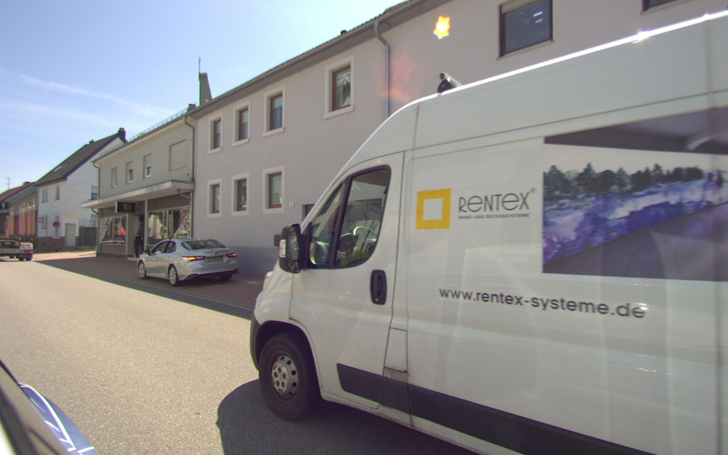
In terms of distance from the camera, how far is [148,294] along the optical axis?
33.5ft

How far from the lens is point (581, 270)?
1.73m

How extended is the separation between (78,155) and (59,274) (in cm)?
3544

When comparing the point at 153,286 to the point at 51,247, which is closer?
the point at 153,286

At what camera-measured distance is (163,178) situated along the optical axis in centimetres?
1947

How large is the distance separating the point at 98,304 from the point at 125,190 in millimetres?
17794

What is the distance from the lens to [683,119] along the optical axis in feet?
5.10

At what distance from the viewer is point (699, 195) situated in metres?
1.51

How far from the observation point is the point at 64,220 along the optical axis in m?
37.0

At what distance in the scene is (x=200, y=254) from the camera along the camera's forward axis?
36.6ft

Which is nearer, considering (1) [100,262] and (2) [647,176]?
(2) [647,176]

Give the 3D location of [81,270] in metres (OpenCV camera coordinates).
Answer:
(-13.48, 1.97, 17.94)

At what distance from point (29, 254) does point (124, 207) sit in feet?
23.0

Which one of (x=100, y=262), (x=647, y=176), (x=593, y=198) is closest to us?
(x=647, y=176)

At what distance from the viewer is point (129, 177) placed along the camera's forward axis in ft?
77.3

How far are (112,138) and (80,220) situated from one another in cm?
912

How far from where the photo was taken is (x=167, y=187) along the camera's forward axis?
54.2 ft

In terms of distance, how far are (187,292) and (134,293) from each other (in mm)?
1330

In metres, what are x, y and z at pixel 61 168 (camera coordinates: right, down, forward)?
(-33.90, -6.48, 42.14)

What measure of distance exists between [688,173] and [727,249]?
0.31 metres

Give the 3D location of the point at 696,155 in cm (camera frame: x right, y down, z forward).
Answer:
(132, -28, 153)

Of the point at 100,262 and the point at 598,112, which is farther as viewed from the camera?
the point at 100,262

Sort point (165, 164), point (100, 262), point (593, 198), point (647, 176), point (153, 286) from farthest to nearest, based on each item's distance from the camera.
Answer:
point (100, 262) → point (165, 164) → point (153, 286) → point (593, 198) → point (647, 176)
